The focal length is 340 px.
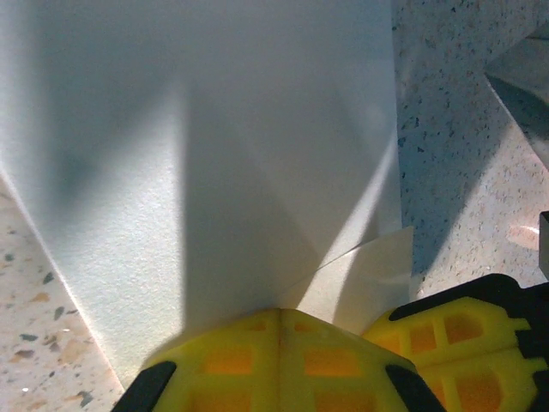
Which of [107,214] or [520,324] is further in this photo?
[520,324]

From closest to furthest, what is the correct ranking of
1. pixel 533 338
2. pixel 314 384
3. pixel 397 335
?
pixel 314 384
pixel 533 338
pixel 397 335

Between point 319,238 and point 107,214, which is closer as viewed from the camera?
point 107,214

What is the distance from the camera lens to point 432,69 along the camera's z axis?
113 mm

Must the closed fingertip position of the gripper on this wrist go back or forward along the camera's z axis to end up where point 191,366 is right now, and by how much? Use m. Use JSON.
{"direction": "back", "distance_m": 0.030}

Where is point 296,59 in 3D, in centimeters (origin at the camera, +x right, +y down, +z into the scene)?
(0.5, -3.5, 8.1)

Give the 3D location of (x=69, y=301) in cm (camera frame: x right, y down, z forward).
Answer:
(-3.8, 1.8, 6.2)

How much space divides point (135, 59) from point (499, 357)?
4.12 inches

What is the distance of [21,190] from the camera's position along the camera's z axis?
0.179 feet

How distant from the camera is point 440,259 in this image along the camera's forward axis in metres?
0.143

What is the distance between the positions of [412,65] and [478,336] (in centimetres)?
8.3

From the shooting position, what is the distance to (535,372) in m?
0.074

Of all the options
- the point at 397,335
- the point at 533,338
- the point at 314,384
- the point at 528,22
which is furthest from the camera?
the point at 528,22

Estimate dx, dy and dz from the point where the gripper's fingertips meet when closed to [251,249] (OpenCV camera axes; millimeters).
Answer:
(-7, -23, -9)

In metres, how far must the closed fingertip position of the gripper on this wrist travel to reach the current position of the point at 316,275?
0.019

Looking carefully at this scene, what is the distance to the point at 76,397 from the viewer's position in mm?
66

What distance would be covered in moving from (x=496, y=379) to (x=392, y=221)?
54 millimetres

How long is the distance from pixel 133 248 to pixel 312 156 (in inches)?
1.95

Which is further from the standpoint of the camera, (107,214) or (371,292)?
(371,292)

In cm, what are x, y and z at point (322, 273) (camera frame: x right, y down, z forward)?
(1.4, 2.0, 10.0)

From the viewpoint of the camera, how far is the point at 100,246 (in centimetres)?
6.3

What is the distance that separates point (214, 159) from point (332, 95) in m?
0.038

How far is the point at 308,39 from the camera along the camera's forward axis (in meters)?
0.081

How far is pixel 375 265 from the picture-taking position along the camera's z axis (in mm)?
115

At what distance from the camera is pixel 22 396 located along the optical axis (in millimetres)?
61

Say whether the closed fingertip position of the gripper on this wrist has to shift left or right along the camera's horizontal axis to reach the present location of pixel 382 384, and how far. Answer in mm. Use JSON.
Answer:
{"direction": "right", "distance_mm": 17}

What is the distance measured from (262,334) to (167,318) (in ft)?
0.070
